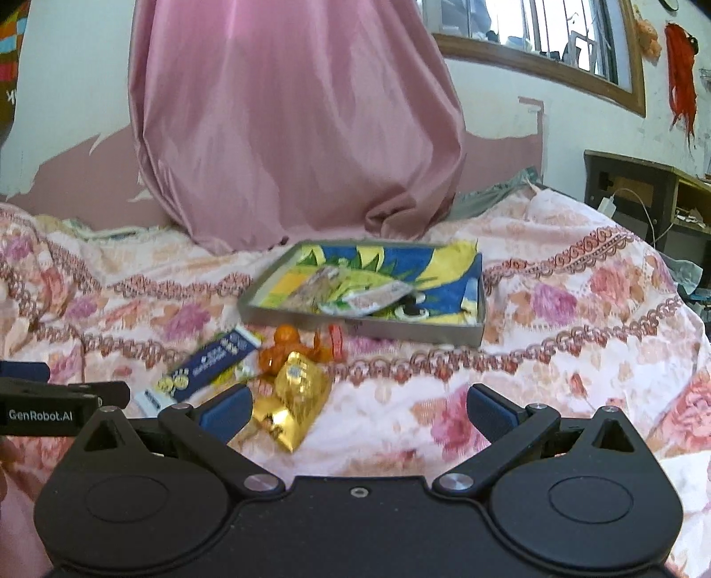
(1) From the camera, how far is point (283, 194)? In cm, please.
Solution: 83.0 cm
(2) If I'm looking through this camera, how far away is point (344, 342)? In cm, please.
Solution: 43.2 cm
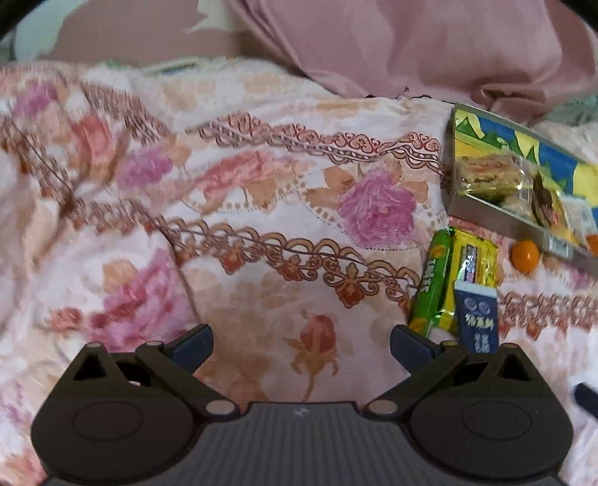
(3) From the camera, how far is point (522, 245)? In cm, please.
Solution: 21.7 cm
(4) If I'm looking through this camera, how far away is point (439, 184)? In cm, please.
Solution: 26.1 cm
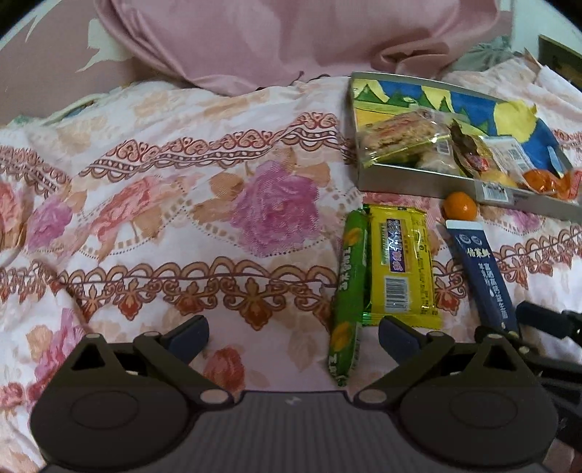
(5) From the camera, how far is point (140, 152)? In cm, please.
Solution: 27.4 cm
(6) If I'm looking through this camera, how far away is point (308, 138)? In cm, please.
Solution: 25.5 cm
